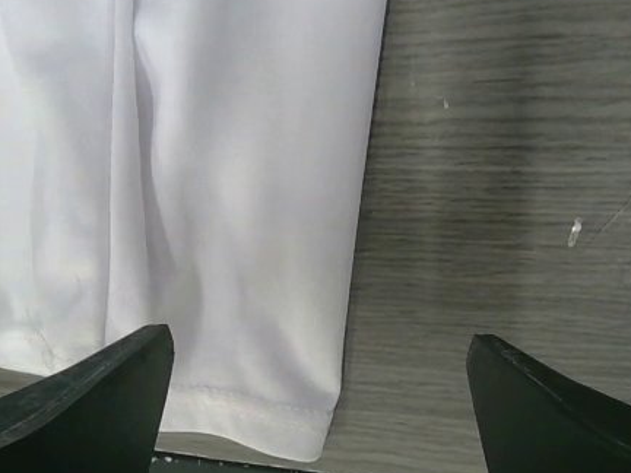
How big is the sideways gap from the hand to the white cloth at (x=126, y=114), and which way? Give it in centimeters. 6.7 centimeters left
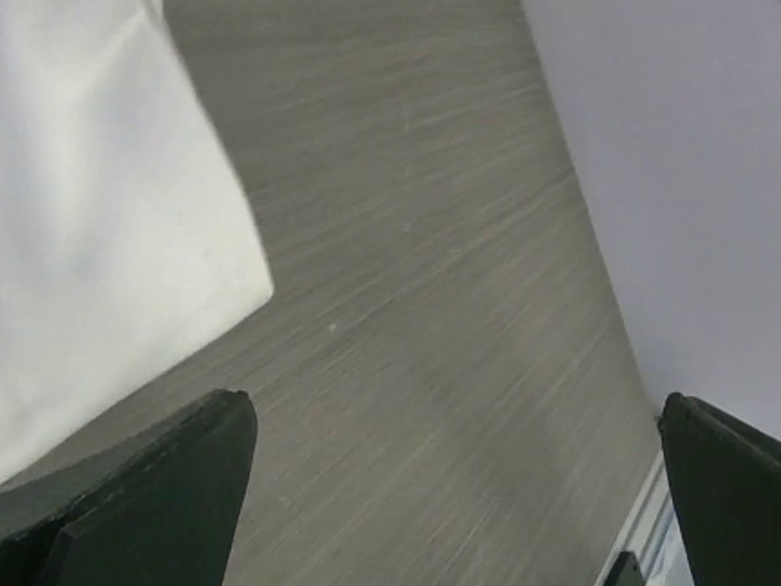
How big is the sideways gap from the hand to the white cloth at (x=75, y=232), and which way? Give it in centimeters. 13.1 centimeters left
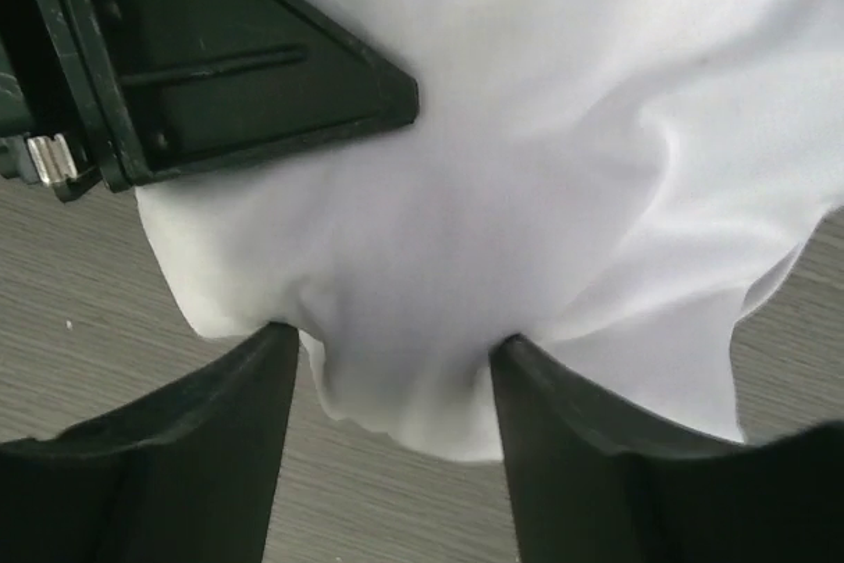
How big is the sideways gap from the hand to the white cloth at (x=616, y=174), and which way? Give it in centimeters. 6.3 centimeters right
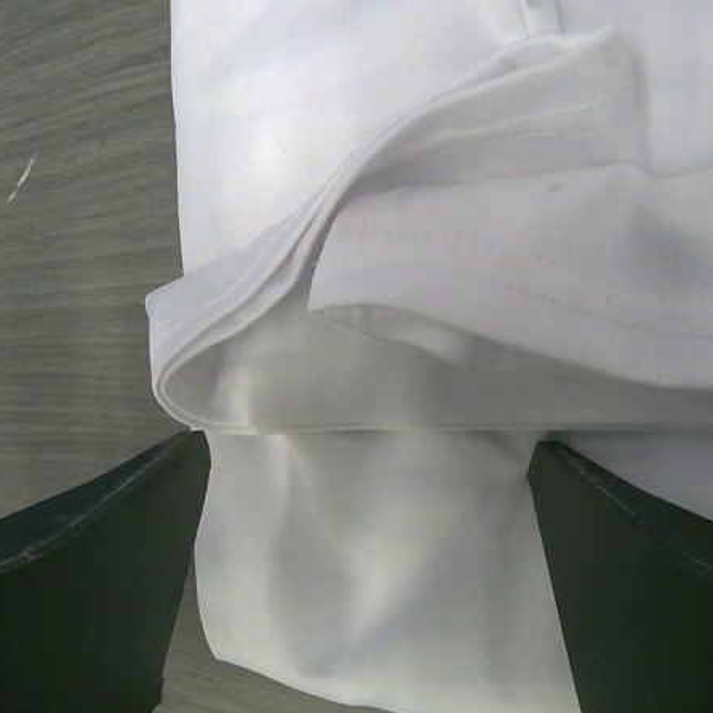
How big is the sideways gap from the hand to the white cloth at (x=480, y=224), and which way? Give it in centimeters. 2.4 centimeters right
